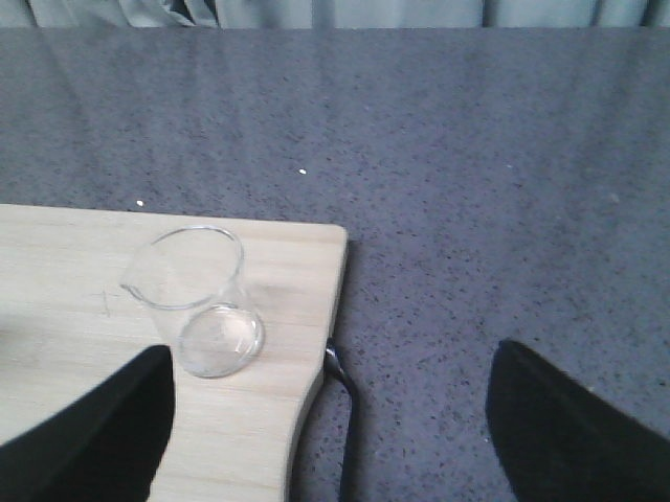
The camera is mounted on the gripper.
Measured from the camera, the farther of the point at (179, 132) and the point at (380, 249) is the point at (179, 132).
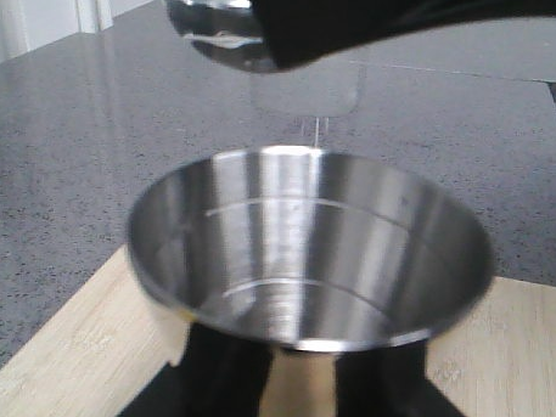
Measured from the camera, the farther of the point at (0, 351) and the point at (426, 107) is the point at (426, 107).
